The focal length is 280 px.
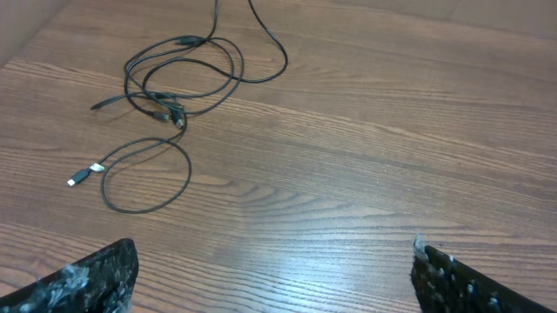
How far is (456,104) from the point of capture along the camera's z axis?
55.1 centimetres

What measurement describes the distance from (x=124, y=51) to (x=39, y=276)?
0.41 m

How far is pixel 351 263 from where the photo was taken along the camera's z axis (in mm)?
380

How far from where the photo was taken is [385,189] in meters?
0.44

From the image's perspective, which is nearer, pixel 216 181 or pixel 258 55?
pixel 216 181

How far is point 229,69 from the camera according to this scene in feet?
1.80

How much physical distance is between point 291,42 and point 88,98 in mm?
406

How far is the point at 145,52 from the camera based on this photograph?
0.56m

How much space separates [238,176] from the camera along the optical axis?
0.43 metres

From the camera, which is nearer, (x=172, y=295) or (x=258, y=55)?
(x=172, y=295)

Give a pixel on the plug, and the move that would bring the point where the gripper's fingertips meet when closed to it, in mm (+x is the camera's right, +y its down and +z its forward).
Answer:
(78,177), offset (-287, -4, 307)

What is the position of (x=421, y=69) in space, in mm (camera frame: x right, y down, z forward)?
(302, -187, 597)

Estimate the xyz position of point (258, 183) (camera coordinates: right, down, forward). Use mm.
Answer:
(-31, 39, 430)

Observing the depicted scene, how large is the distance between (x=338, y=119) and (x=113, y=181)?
377 mm

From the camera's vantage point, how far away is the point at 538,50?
0.67 meters

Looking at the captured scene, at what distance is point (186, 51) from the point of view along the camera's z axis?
565 mm

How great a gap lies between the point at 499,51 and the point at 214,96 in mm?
660

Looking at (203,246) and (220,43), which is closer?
(203,246)
